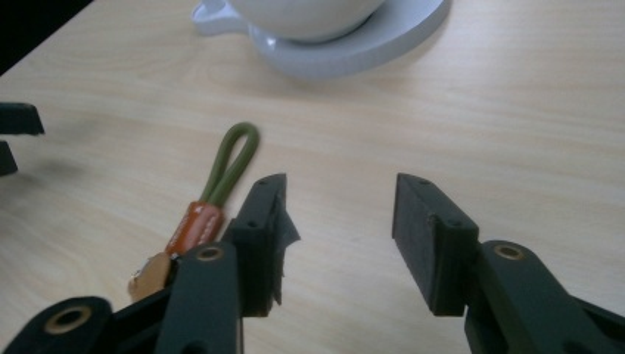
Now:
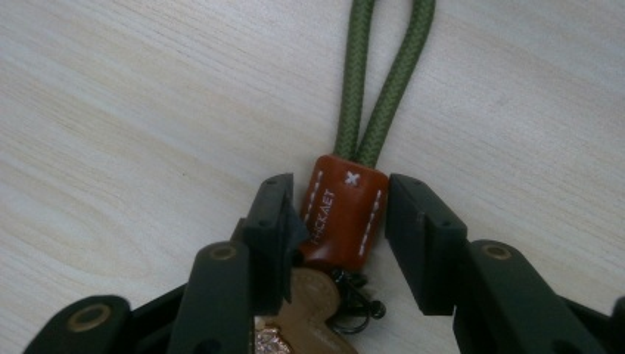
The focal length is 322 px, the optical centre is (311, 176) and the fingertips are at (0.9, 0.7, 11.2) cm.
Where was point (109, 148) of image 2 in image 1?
[92, 224]
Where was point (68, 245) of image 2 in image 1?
[52, 285]
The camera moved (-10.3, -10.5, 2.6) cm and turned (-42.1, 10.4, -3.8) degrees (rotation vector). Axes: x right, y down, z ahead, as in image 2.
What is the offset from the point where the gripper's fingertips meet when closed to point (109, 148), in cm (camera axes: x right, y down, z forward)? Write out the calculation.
Match in image 1: (92, 224)
Lens distortion: small
Corrected for the turn = (92, 224) rotated by (42.1, -10.4, 3.8) degrees = (-71, -82)
Disparity in y = -82 - 148 = -230 px
Pixels from centre = -82 - 176 = -258 px
Depth = (focal length * move down - pixels from centre * move ahead) / disparity = (322 * (-10.5) - (-258) * 2.6) / (-230) = (-3381 - (-670.8)) / (-230) = -2710.2 / (-230) = 11.8 cm
Right of the camera = (x - centre x) * depth / focal length = (109 - 311) * 11.8 / 322 = -7.4 cm
Down from the camera = (y - centre y) * depth / focal length = (148 - 176) * 11.8 / 322 = -1.0 cm
Offset = (right, down, depth) - fingertips = (-7.4, -1.0, 11.8) - (0.9, 0.7, 11.2) = (-8.3, -1.7, 0.6) cm
Between the fingers? no
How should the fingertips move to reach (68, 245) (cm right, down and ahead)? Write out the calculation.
Match in image 1: (52, 285)
Lens distortion: small
Corrected for the turn = (52, 285) rotated by (42.1, -10.4, 3.8) degrees = (-81, 8)
Disparity in y = 8 - 245 = -237 px
Pixels from centre = 8 - 176 = -168 px
Depth = (focal length * move down - pixels from centre * move ahead) / disparity = (322 * (-10.5) - (-168) * 2.6) / (-237) = (-3381 - (-436.8)) / (-237) = -2944.2 / (-237) = 12.4 cm
Right of the camera = (x - centre x) * depth / focal length = (68 - 311) * 12.4 / 322 = -9.4 cm
Down from the camera = (y - centre y) * depth / focal length = (245 - 176) * 12.4 / 322 = 2.7 cm
Offset = (right, down, depth) - fingertips = (-9.4, 2.7, 12.4) - (0.9, 0.7, 11.2) = (-10.3, 2.0, 1.2) cm
Between the fingers? no
